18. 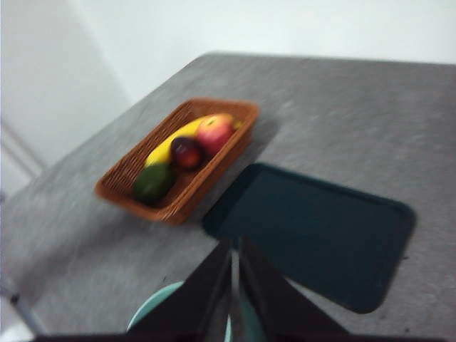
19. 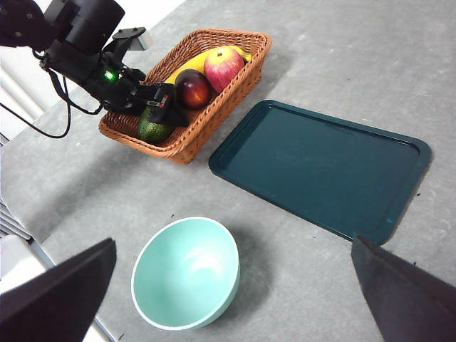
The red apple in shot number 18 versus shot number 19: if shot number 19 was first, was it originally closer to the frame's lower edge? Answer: No.
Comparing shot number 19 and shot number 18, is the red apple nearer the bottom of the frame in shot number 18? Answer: Yes.
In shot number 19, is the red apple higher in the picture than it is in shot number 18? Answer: Yes.
